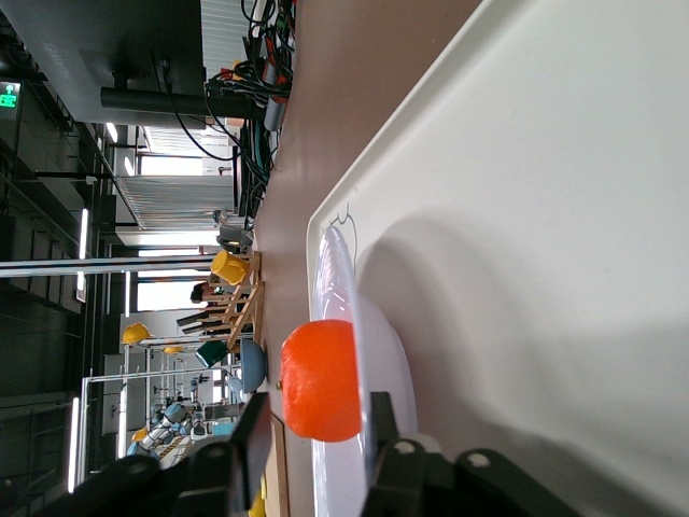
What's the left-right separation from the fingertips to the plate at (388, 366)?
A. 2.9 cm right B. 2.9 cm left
A.

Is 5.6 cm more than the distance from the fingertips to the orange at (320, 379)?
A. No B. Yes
B.

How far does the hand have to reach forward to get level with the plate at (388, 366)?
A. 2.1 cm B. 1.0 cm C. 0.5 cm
A.

